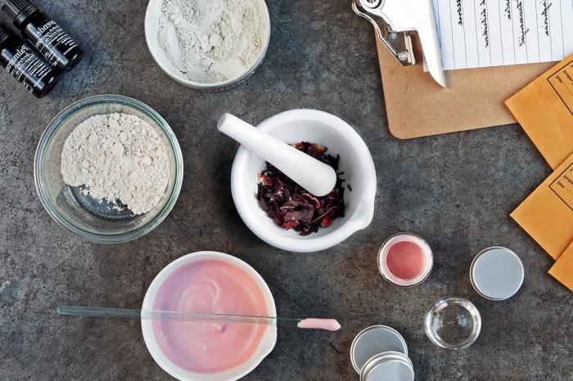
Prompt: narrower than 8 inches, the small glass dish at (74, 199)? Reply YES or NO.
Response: YES

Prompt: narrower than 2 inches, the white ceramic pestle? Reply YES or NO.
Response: YES

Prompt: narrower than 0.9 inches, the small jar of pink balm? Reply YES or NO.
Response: NO

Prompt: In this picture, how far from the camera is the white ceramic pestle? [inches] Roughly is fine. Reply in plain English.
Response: 22 inches.

